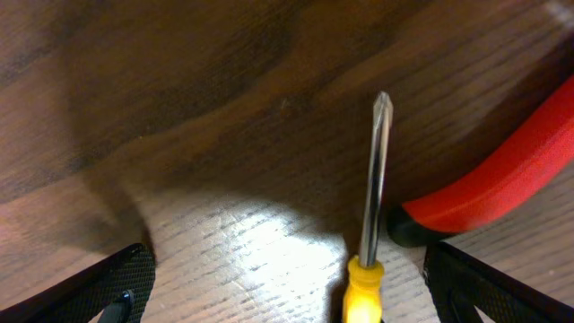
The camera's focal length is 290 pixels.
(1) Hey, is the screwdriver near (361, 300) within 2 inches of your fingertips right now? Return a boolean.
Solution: True
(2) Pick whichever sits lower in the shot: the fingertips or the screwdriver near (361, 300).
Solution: The screwdriver near (361, 300)
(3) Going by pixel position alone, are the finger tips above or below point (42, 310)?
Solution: Above
